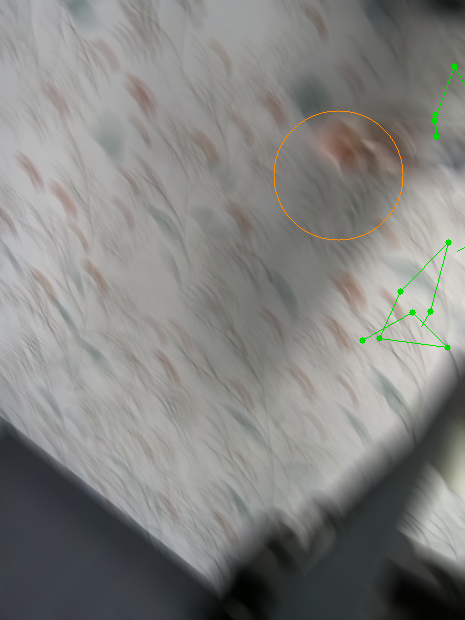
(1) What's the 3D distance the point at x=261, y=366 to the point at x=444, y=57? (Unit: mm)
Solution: about 248 mm
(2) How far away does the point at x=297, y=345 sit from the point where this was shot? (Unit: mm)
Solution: about 342 mm
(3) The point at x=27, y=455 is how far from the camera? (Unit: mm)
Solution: about 671 mm
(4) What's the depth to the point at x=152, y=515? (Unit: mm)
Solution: about 554 mm
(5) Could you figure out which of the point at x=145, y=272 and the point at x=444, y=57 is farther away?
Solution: the point at x=145, y=272
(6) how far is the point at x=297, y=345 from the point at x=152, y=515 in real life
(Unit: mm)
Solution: about 345 mm
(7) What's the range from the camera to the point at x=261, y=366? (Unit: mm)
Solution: about 369 mm
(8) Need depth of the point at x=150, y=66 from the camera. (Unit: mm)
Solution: about 307 mm
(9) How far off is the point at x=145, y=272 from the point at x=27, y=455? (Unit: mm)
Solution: about 435 mm
